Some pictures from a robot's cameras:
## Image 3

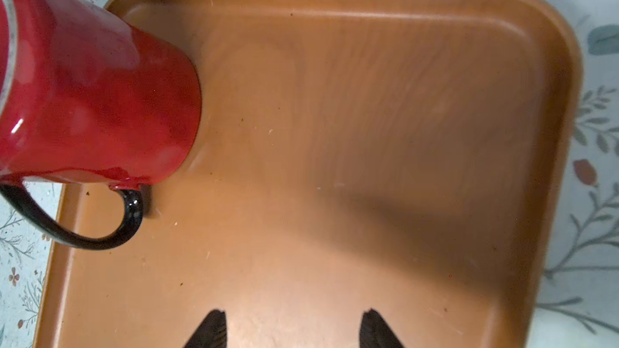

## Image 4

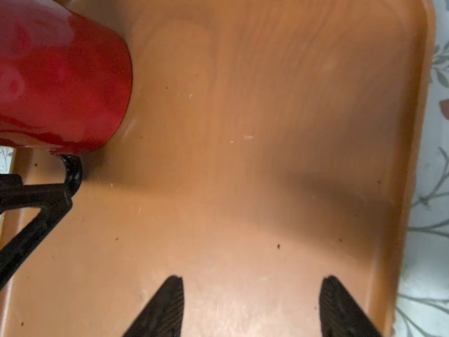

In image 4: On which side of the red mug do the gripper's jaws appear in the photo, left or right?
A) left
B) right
B) right
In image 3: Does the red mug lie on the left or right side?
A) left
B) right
A) left
